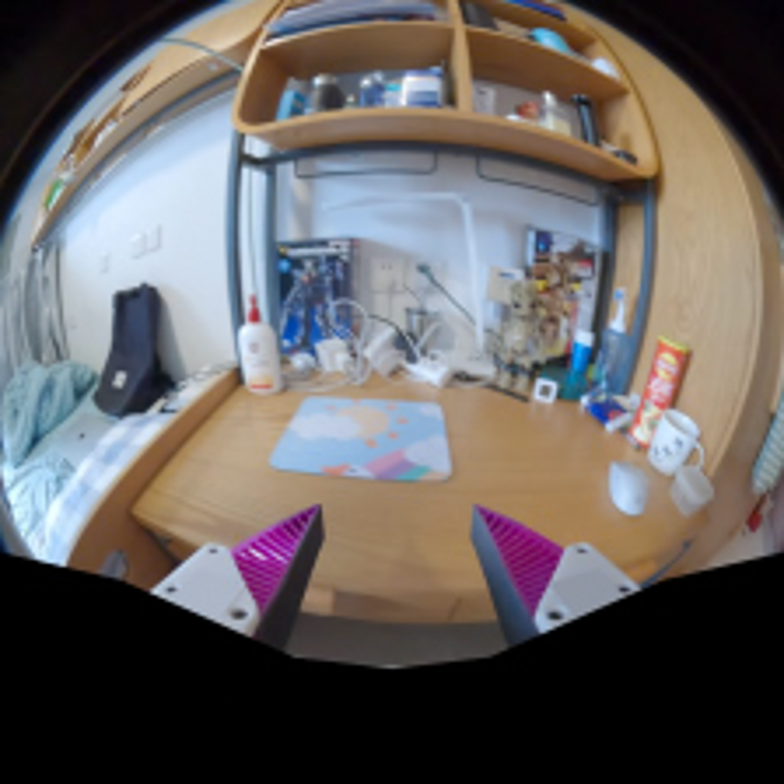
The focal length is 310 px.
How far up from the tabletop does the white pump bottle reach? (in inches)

5.5 in.

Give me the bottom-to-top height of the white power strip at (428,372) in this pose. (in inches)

1.7 in.

